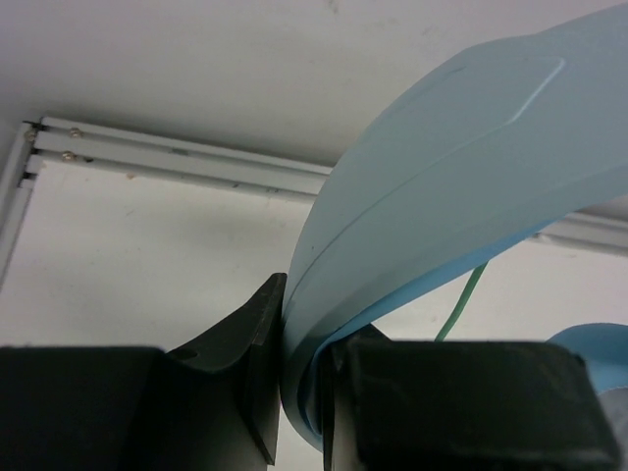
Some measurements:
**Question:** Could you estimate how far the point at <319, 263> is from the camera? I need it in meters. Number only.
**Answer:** 0.088

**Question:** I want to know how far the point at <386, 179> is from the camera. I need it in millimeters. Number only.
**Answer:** 80

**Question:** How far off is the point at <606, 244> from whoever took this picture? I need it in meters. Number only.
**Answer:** 0.531

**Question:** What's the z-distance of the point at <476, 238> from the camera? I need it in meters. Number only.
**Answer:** 0.062

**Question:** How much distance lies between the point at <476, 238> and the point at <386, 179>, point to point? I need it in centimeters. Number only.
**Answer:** 2.5

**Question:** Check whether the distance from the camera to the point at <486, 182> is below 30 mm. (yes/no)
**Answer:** No.

